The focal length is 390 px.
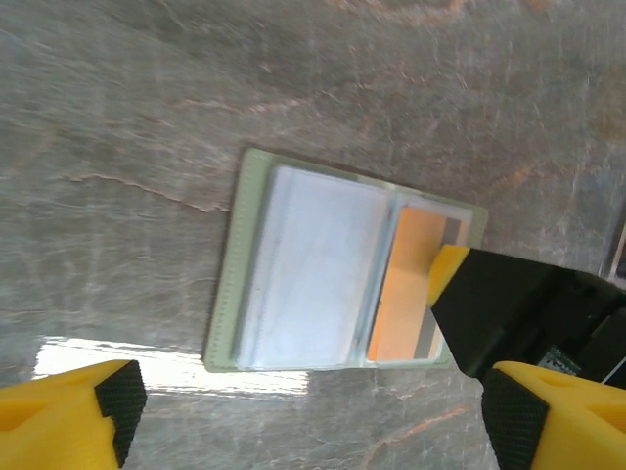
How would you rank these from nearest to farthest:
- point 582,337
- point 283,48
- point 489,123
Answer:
point 582,337
point 283,48
point 489,123

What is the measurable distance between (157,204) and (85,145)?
0.109ft

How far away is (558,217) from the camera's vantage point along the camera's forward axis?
276 mm

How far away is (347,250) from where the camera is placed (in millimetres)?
190

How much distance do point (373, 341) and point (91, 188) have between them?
15.5cm

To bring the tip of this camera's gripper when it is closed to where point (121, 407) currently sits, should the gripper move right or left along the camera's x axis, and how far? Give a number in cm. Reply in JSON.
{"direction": "left", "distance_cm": 4.2}

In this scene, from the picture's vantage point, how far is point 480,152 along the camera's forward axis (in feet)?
0.749

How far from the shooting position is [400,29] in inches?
7.39

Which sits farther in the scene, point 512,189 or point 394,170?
point 512,189

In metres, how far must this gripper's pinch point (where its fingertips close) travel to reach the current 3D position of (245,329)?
0.094

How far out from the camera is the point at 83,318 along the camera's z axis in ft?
0.502

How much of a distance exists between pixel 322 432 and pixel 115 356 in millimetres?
124

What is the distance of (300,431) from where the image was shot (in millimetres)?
214

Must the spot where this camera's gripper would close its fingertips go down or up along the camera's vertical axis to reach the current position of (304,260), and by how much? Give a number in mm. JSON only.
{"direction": "up", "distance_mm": 23}

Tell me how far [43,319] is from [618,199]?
389 mm

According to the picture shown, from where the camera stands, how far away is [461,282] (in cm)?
18.0

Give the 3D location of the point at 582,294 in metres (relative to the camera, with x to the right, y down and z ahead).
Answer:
(0.103, 0.022, 0.143)

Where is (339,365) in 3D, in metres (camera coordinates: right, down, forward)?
(0.017, 0.070, 0.206)

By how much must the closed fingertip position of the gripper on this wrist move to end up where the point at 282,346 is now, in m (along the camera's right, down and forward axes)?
(-0.014, 0.019, 0.095)

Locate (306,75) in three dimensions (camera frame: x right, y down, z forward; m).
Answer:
(-0.001, -0.072, 0.172)

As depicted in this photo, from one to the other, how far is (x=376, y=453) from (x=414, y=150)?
0.622 feet

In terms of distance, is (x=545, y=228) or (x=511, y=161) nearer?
(x=511, y=161)

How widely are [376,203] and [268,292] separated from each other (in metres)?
0.069

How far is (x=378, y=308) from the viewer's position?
20.9cm

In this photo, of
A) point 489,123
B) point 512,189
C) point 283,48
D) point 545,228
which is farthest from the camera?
point 545,228

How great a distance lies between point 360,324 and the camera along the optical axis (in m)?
0.206
